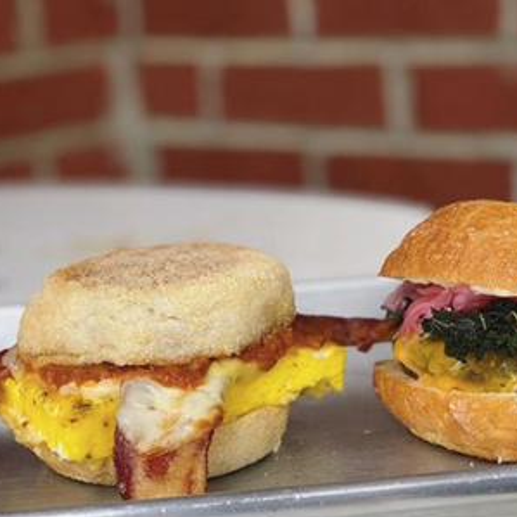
**Question:** Please report the distance between the lens and the scrambled egg @ (102, 400). Give it in inches. Reply in plain English.
**Answer:** The z-distance from the camera to the scrambled egg @ (102, 400) is 27.6in.

**Question:** Please report the distance between the lens and pixel (90, 469). Give it in inches. Reply in plain English.
**Answer:** The z-distance from the camera to pixel (90, 469) is 27.8in.

**Question:** Please report the distance between the lens and pixel (509, 249). Give it in inches. Reply in plain English.
**Answer:** The z-distance from the camera to pixel (509, 249) is 28.5in.

**Question:** Please report the distance between the lens and pixel (177, 280). Give it in inches. Reply in plain English.
**Answer:** The z-distance from the camera to pixel (177, 280) is 28.2in.

